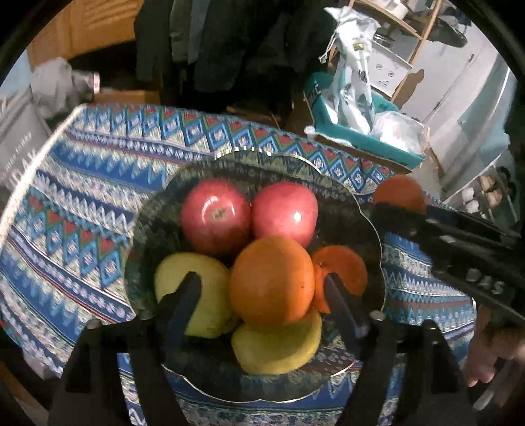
The vertical direction in the picture that takes the dark bowl @ 208,364 to the large orange @ 272,284 is up.
From the camera's view, relative to the teal bin @ 320,80, the dark bowl @ 208,364 is on the left.
From the camera's view, relative to the dark bowl @ 208,364, the smaller orange @ 340,259 is on the right.
versus the teal bin @ 320,80, the smaller orange @ 340,259 in camera depth: closer
Compared with the large orange @ 272,284, the teal bin @ 320,80 is, in distance from the camera, farther.
Distance to the camera of the dark bowl @ 208,364, compared with the teal bin @ 320,80: closer.
The dark bowl @ 208,364 is the target; the vertical direction the smaller orange @ 340,259 needs to travel in the image is down.
the on-screen vertical direction for getting the teal bin @ 320,80 to the dark bowl @ 208,364 is down
